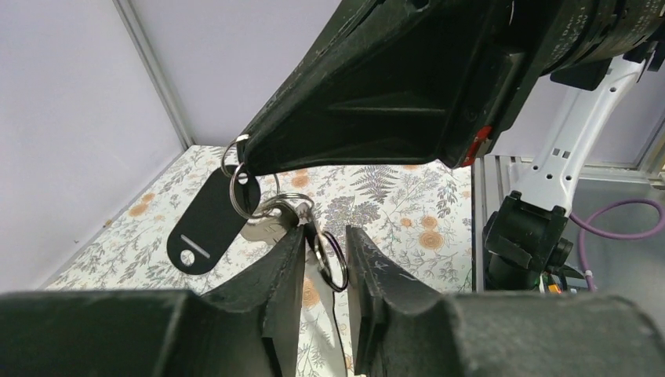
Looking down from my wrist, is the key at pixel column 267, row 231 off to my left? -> yes
